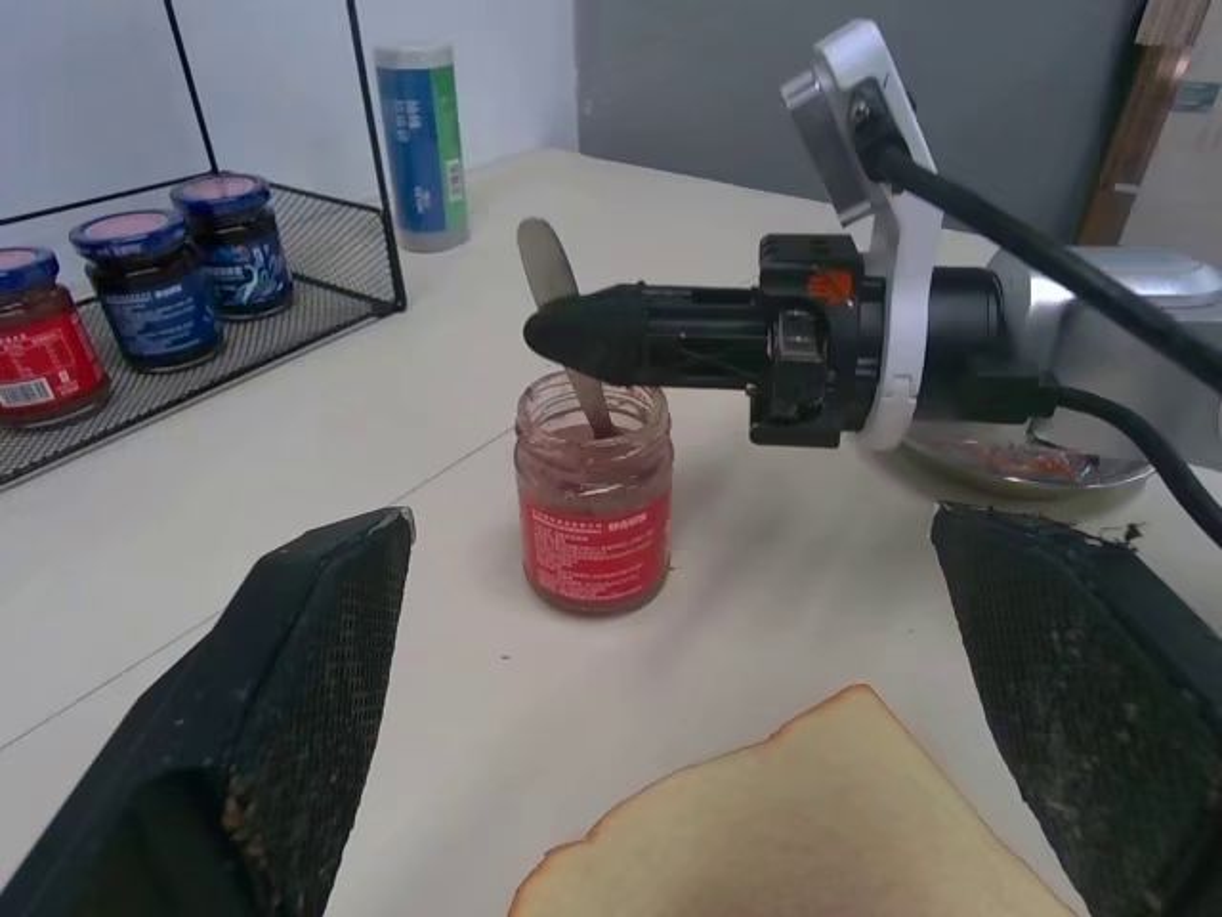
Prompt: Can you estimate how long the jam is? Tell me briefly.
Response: 8.7 cm, roughly.

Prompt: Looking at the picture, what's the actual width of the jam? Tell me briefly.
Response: Around 5.3 cm across.

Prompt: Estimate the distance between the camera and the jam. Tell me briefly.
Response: Roughly 24.5 cm.

